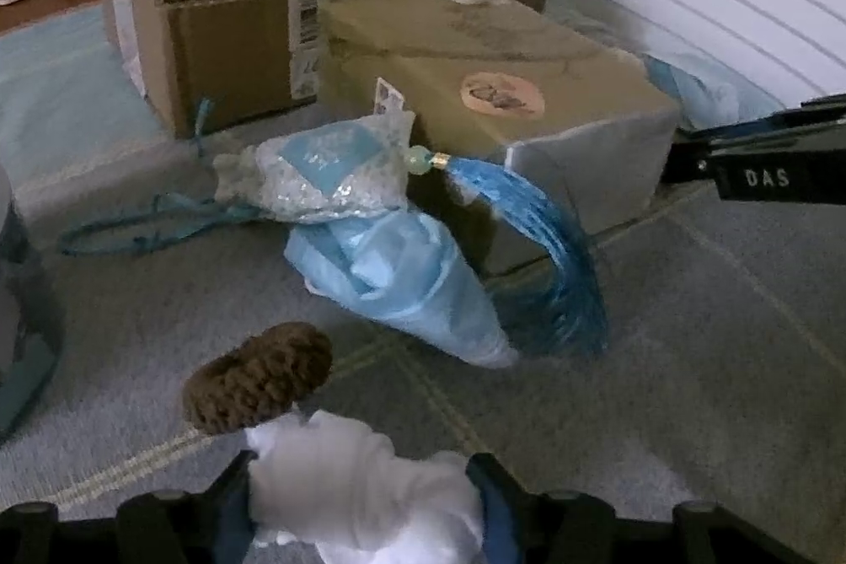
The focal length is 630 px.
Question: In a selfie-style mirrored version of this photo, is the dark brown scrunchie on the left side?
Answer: no

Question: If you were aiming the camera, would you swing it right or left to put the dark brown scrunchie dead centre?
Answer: left

